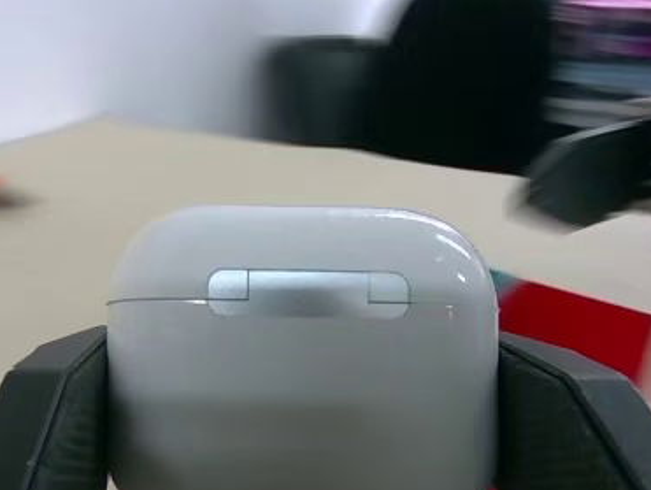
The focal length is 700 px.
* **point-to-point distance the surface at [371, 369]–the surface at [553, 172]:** 14.6 centimetres
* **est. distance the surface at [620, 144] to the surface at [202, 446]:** 18.0 centimetres
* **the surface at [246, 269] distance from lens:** 8.5 centimetres
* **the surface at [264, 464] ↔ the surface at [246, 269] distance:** 2.4 centimetres
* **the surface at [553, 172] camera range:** 21.1 centimetres
